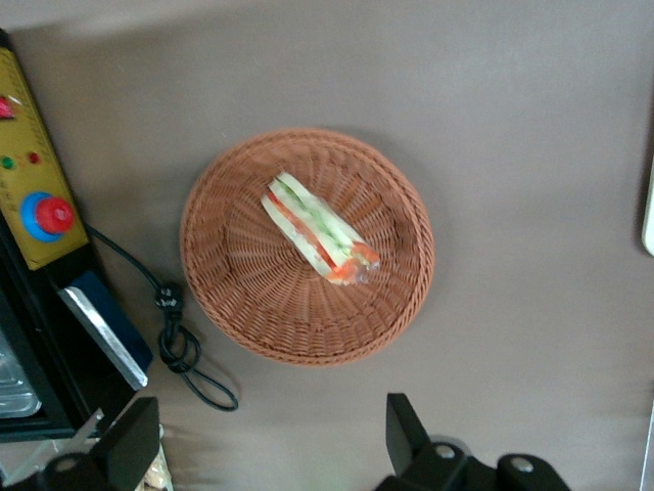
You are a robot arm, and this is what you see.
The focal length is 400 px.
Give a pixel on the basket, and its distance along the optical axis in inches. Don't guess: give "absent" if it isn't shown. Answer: (236,297), 20.5 inches
